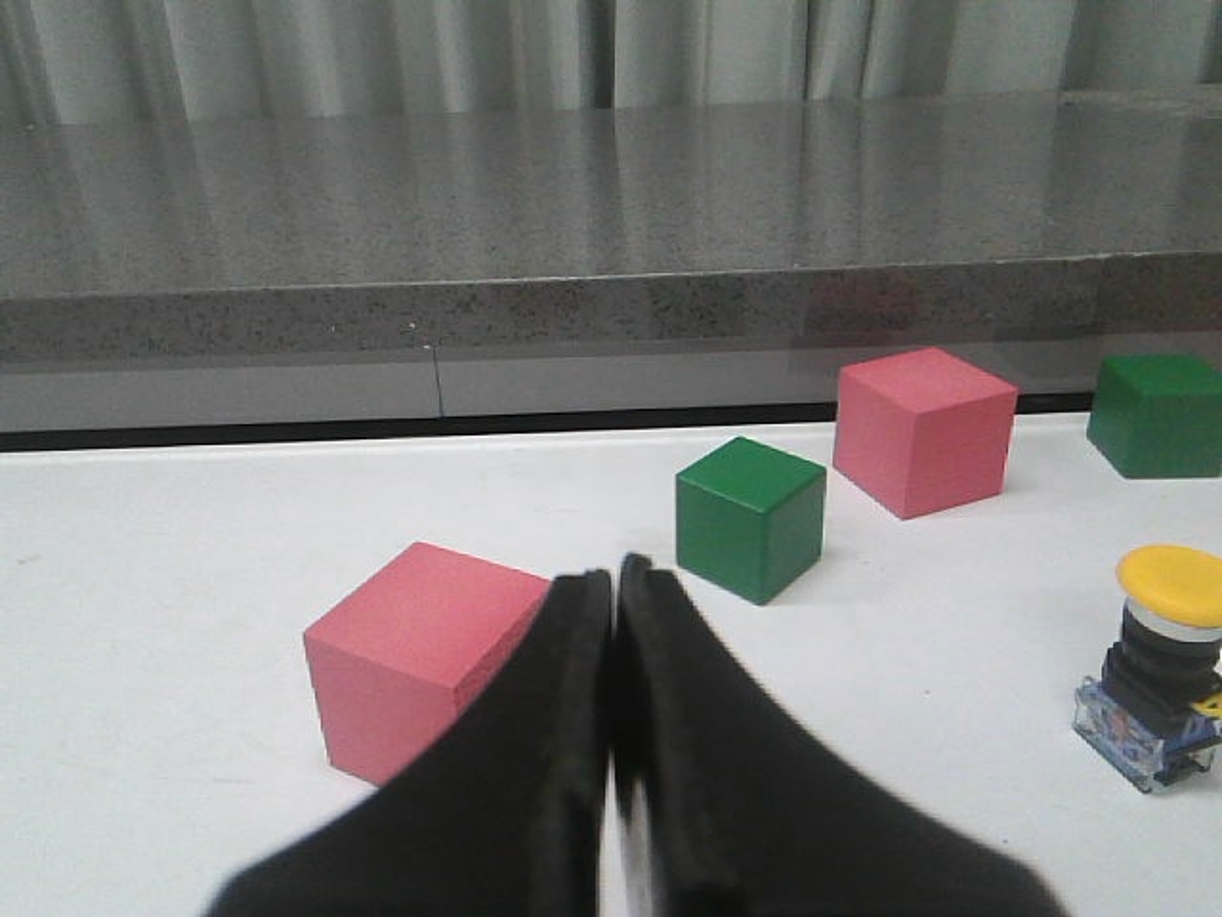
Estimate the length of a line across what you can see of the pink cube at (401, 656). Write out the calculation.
True size ≈ 8.2 cm
Edge pixels: (323, 728), (502, 565)
Size in the image = √((502 - 323)² + (728 - 565)²) = 242 px
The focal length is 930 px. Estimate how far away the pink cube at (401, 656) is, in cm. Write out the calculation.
Depth = focal length · true size / size in the image = 930 · 8.2 / 242 = 31.5 cm
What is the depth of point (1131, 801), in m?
0.31
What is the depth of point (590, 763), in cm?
8.2
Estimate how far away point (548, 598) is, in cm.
11.5
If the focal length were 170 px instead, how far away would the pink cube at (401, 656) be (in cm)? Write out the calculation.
Depth = focal length · true size / size in the image = 170 · 8.2 / 242 = 5.8 cm
